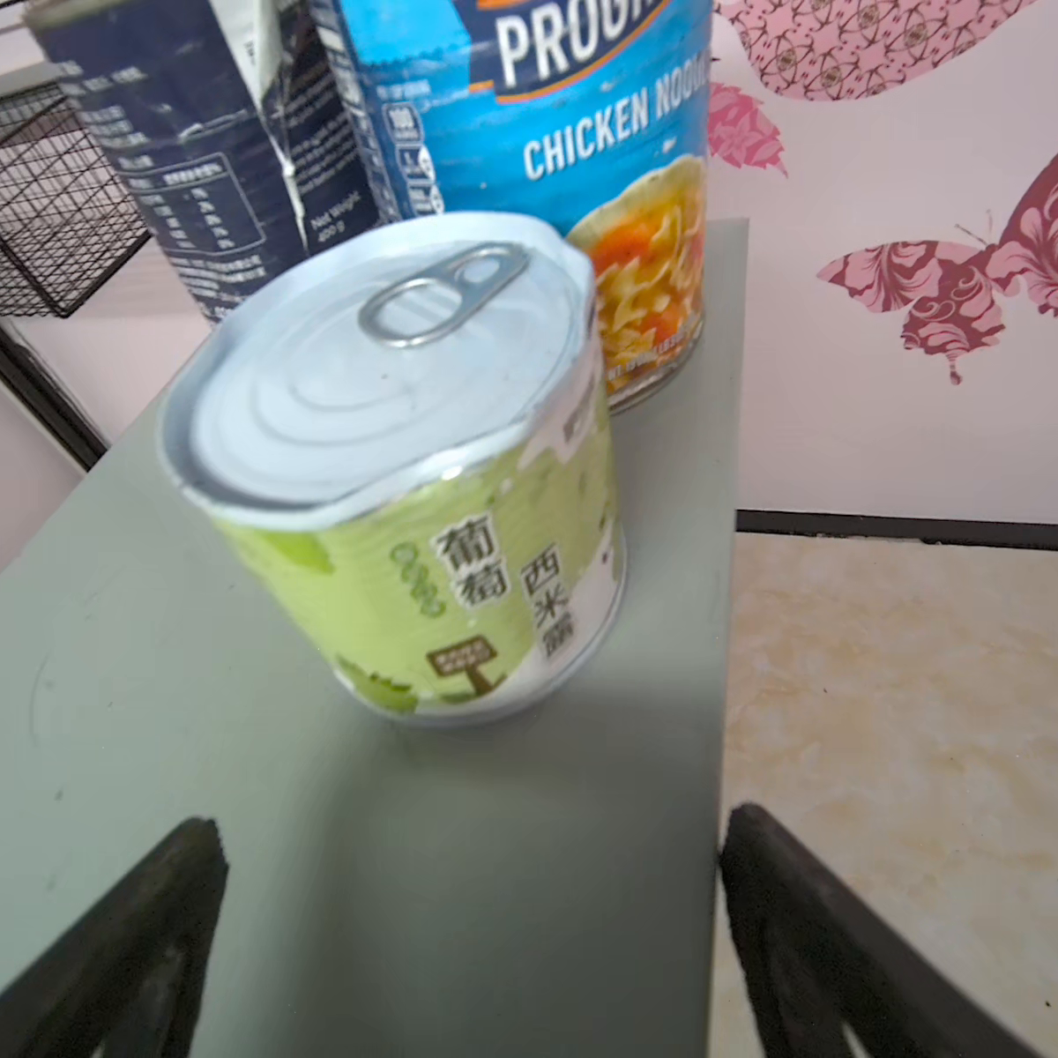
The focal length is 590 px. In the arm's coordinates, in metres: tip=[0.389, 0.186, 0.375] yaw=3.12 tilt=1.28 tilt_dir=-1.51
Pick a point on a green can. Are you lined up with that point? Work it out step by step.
Green can: pixel (384, 428)
Spot straight below the gripper: (479, 864)
Error right in the picture ≈ 0.001 m
Error up in the picture ≈ 0.035 m
Picture right, in the arm's axes = (cos(yaw), sin(yaw)) = (cos(3.12), sin(3.12)) = (-1.000, 0.022)
Picture up, in the arm's axes = (-sin(yaw), cos(yaw)) = (-0.022, -1.000)
Move = error right × picture right + error up × picture up = 0.001 × (-1.000, 0.022) + 0.035 × (-0.022, -1.000) = (-0.002, -0.035) m
New position = tip + move = (0.389, 0.186) + (-0.002, -0.035) = (0.387, 0.151) m
Distance to move = √((-0.002)² + (-0.035)²) = 0.035 m
Lined up (within 0.02 m)? 0.035 ≥ 0.02, so no
